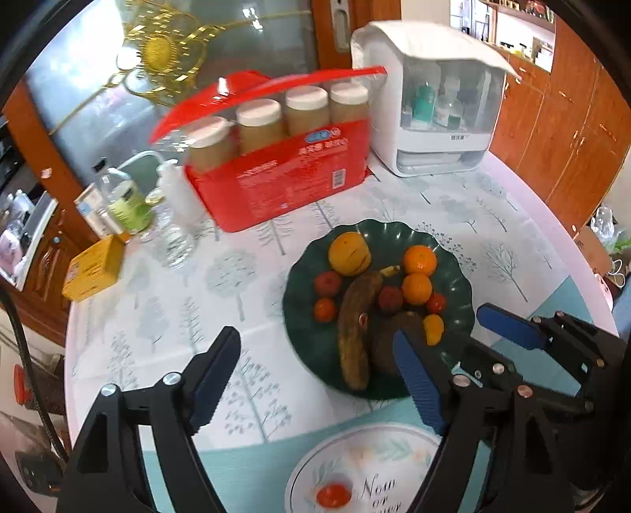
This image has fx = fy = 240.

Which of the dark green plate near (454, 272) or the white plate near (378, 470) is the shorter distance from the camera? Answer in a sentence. Of the dark green plate near (454, 272) and the white plate near (378, 470), nearest the camera position is the white plate.
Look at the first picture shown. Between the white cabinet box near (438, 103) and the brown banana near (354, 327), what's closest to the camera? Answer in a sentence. Of the white cabinet box near (438, 103) and the brown banana near (354, 327), nearest the camera position is the brown banana.
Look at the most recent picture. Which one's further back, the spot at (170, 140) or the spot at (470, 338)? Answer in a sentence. Out of the spot at (170, 140) and the spot at (470, 338), the one further from the camera is the spot at (170, 140).
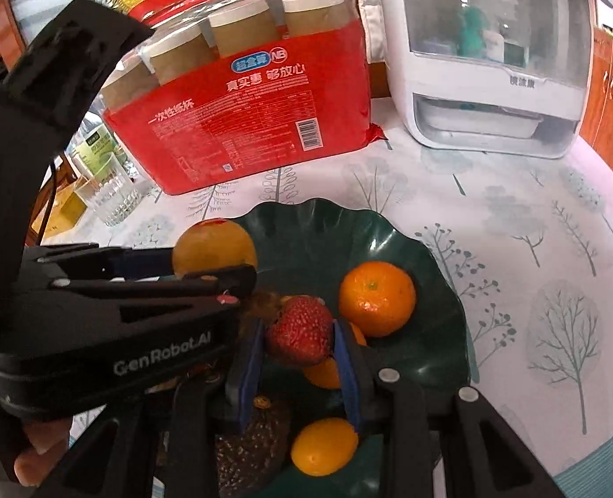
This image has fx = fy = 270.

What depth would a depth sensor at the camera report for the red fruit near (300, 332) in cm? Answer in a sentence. From the look of it, the red fruit near (300, 332) is 10.2cm from the camera.
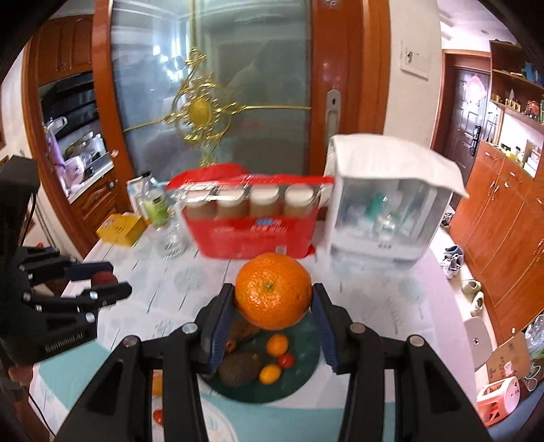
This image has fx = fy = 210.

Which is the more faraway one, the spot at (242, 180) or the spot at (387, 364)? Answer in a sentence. Between the spot at (387, 364) and the spot at (242, 180), the one that lies farther from the camera is the spot at (242, 180).
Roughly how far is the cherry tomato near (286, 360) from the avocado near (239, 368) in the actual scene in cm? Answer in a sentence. distance from the cherry tomato near (286, 360) to the avocado near (239, 368) is roughly 8.3cm
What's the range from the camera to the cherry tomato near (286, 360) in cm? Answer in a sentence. In this image, the depth of the cherry tomato near (286, 360) is roughly 30.7cm.
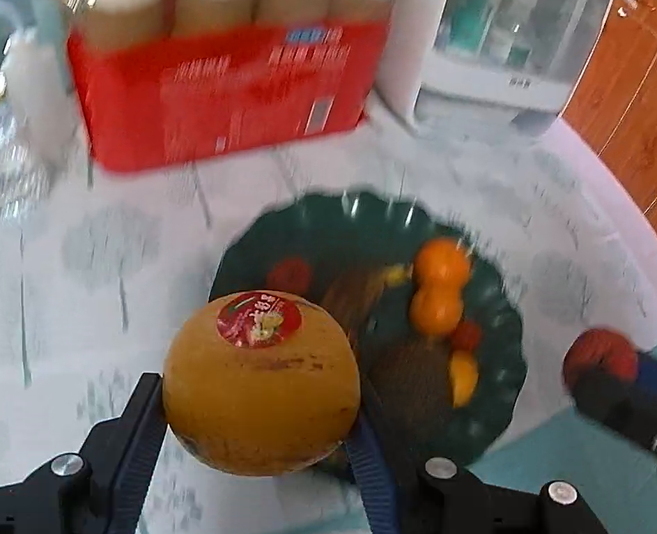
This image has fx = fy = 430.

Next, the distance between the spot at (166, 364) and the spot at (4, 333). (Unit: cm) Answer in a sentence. The straight-line distance between the spot at (166, 364) and the spot at (4, 333) is 25.2cm.
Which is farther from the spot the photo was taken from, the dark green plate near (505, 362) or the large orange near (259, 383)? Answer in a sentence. From the camera's viewpoint, the farther of the dark green plate near (505, 362) and the large orange near (259, 383) is the dark green plate.
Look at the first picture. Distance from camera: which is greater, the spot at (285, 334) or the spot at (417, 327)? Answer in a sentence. Depth comparison of the spot at (285, 334) and the spot at (417, 327): the farther is the spot at (285, 334).
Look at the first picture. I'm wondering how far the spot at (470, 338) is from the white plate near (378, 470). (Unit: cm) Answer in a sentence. Measured point to point, the white plate near (378, 470) and the spot at (470, 338) are 20.2cm apart.
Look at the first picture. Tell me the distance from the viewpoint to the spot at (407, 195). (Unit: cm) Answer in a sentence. The camera sees the spot at (407, 195) at a depth of 40.5cm.
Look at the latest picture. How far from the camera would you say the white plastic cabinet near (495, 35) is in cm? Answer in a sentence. The white plastic cabinet near (495, 35) sits 40.6cm from the camera.
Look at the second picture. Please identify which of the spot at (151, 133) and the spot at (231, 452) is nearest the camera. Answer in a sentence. In the depth comparison of the spot at (151, 133) and the spot at (231, 452), the closer one is the spot at (231, 452).
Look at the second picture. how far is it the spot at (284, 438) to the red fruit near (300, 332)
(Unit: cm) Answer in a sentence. A string stretched from the spot at (284, 438) to the red fruit near (300, 332) would measure 5.9cm.
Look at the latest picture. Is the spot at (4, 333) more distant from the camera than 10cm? yes
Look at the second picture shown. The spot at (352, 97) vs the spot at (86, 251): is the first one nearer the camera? no
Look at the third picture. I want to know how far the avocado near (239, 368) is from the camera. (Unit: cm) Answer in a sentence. Relative to the camera, the avocado near (239, 368) sits at a depth of 27.1cm.
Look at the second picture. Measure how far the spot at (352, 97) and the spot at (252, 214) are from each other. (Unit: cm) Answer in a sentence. Measured point to point, the spot at (352, 97) and the spot at (252, 214) are 15.7cm apart.
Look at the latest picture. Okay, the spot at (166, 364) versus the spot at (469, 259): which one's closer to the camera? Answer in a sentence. For the spot at (166, 364) versus the spot at (469, 259), closer to the camera is the spot at (166, 364).
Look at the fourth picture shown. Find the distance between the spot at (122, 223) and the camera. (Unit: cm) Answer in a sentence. The depth of the spot at (122, 223) is 33.6cm.
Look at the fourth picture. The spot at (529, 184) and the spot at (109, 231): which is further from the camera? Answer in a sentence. When the spot at (529, 184) and the spot at (109, 231) are compared by camera distance, the farther is the spot at (529, 184).
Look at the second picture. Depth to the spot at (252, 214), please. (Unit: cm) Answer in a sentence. Seen from the camera, the spot at (252, 214) lies at a depth of 22.9cm.
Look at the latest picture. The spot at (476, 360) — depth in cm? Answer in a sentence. The image puts the spot at (476, 360) at a depth of 31.5cm.
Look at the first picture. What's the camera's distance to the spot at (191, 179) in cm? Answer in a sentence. The spot at (191, 179) sits 28.5cm from the camera.
